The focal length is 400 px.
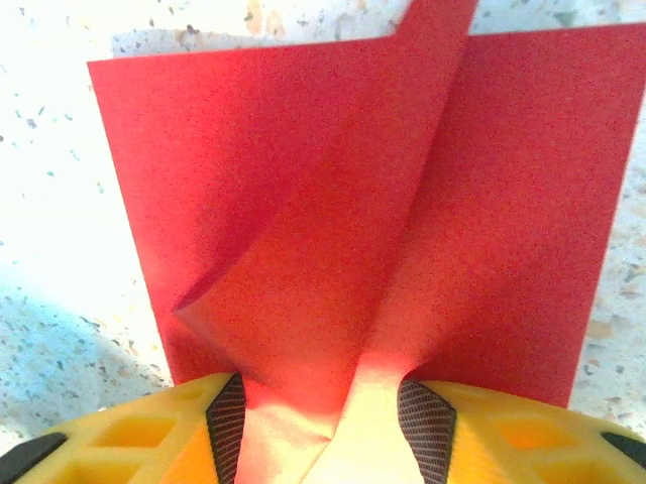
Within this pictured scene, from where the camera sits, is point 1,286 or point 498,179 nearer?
point 498,179

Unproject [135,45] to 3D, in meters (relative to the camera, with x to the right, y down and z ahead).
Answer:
(-0.037, -0.039, 0.077)

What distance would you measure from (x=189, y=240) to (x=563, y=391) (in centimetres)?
8.4

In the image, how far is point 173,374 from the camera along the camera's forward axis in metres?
0.109

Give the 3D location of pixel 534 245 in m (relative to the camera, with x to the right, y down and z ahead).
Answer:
(0.036, 0.000, 0.068)

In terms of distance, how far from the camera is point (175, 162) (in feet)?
0.271

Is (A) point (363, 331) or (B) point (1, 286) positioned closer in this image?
(A) point (363, 331)

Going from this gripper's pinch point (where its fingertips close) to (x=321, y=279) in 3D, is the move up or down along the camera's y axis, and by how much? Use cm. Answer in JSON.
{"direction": "up", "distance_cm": 2.8}

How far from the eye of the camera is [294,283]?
0.085 metres

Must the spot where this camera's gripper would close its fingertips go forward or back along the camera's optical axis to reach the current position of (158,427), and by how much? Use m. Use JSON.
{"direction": "back", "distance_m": 0.023}

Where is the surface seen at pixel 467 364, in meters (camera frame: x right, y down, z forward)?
(0.029, 0.024, 0.081)

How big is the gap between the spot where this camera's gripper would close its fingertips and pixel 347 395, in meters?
0.004

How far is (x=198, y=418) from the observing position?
0.224 feet

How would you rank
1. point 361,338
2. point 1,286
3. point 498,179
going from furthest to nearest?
point 1,286, point 361,338, point 498,179

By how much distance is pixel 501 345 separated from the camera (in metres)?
0.077

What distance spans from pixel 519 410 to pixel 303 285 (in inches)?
1.84

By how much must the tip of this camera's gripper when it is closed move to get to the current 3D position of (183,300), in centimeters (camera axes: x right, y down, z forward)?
(-3.6, -2.1, 0.4)

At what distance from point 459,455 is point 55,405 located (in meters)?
0.135

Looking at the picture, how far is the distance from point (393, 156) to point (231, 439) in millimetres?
69

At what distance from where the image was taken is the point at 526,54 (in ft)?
0.191

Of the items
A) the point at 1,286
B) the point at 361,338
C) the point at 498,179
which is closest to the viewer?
the point at 498,179

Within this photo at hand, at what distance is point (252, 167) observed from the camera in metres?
0.078

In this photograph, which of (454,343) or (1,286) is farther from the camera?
(1,286)

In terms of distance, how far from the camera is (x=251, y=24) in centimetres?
6.9

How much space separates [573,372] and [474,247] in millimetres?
32

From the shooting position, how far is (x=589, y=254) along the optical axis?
67 millimetres
